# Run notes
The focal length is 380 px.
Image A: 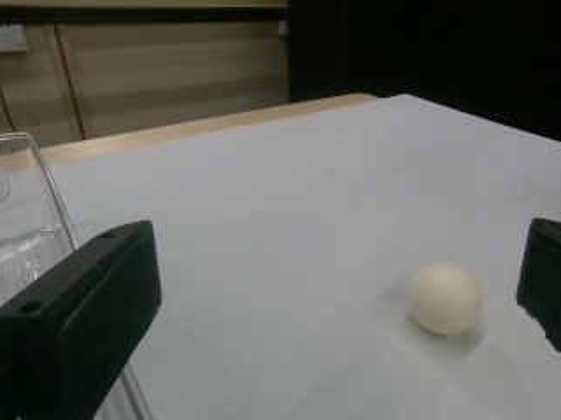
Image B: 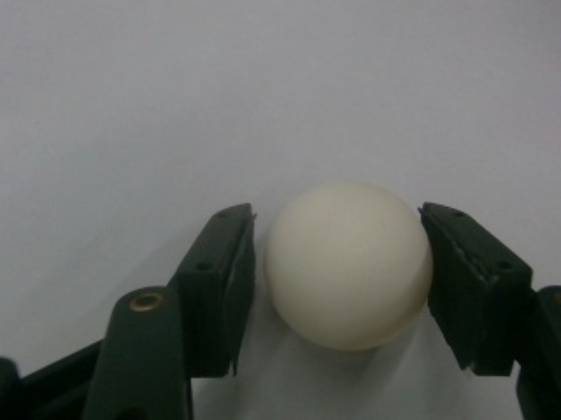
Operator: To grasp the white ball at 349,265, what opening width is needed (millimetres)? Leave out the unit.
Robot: 35
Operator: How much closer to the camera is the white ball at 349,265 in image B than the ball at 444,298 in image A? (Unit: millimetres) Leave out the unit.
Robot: 133
